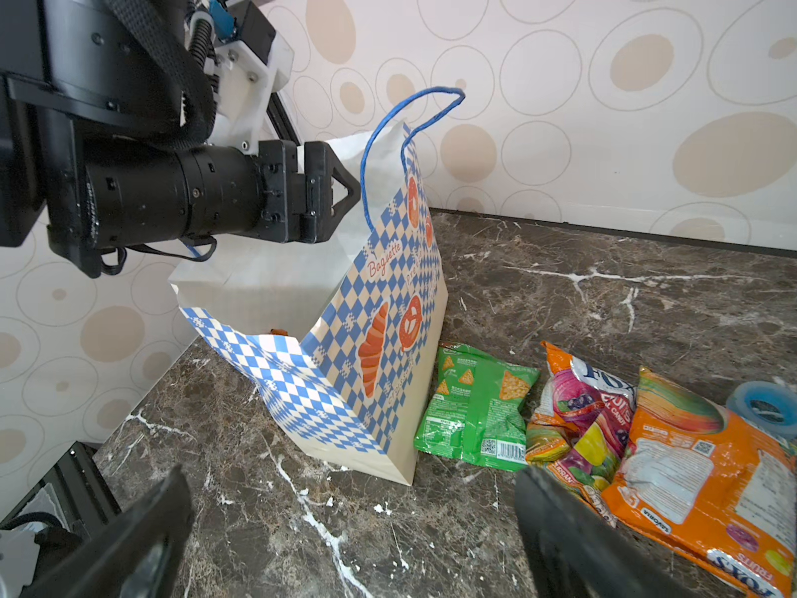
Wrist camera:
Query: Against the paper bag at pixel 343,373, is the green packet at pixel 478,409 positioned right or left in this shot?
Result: right
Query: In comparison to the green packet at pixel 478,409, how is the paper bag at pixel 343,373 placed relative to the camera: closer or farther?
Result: closer
